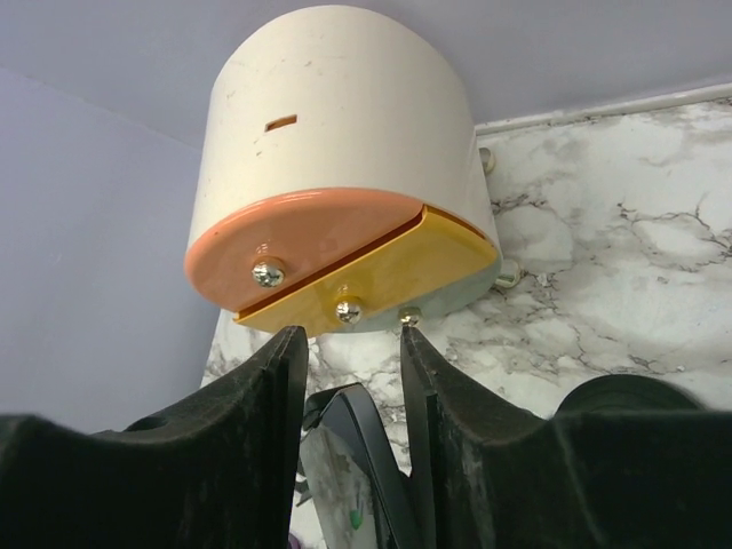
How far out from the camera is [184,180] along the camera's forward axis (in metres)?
0.806

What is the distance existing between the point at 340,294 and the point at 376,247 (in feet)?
0.230

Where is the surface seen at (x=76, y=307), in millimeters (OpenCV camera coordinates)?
(-469, 47, 710)

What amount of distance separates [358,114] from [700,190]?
0.820ft

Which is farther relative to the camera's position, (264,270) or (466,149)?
(466,149)

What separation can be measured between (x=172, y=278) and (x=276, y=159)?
62.2 cm

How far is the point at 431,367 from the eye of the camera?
102 mm

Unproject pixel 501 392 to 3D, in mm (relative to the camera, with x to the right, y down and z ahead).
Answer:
(114, 100, 388)

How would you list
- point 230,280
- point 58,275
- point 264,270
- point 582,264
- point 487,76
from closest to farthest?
point 264,270 → point 230,280 → point 582,264 → point 487,76 → point 58,275

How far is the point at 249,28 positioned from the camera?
0.402 m

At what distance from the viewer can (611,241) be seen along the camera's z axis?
352 millimetres

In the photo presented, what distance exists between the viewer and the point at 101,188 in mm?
720

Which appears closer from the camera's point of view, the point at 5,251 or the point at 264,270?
the point at 264,270

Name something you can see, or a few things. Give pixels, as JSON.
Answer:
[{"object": "phone", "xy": [364, 475]}]

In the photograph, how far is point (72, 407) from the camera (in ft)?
2.351

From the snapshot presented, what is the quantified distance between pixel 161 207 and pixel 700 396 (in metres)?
0.789

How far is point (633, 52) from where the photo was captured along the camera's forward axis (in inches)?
12.65

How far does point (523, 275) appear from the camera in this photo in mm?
400
